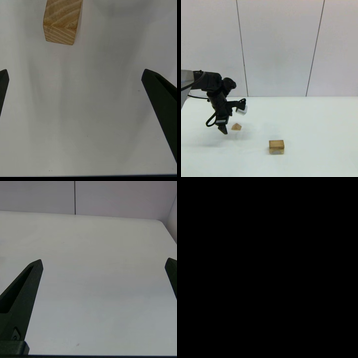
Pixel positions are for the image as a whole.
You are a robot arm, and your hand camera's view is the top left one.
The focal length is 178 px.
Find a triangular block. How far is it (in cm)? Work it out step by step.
Position in the image: (63, 14)
Opposite edges: (45, 10), (79, 16)
Size in the image = sqrt((79 - 45)^2 + (16 - 10)^2) = 35 px
Physical size ≈ 2.5 cm
Distance = focal length * physical size / size in the image = 178 * 2.5 / 35 = 12.7 cm
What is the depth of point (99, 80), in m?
0.18
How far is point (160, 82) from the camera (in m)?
0.11
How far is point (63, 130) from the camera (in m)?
0.23
